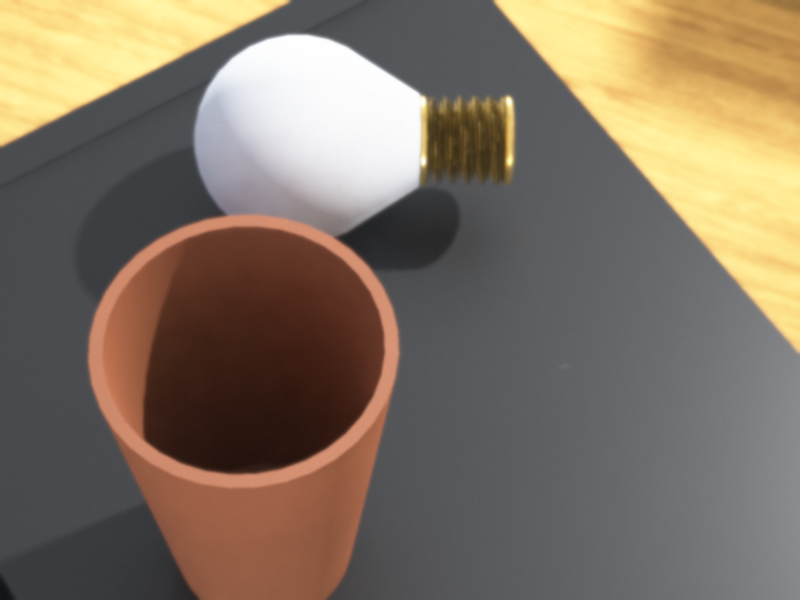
the cup at pixel (248, 395) z distance from camera (inches) ... 19
the bulb at pixel (335, 136) z distance from camera (inches) ... 20
pixel (652, 176) z distance from camera (inches) ... 81
pixel (563, 0) z distance from camera (inches) ... 85
pixel (737, 183) z distance from camera (inches) ... 81
pixel (520, 357) z distance from camera (inches) ... 21
pixel (360, 578) depth from viewpoint (inches) ... 19
depth at pixel (653, 366) (inches) ... 21
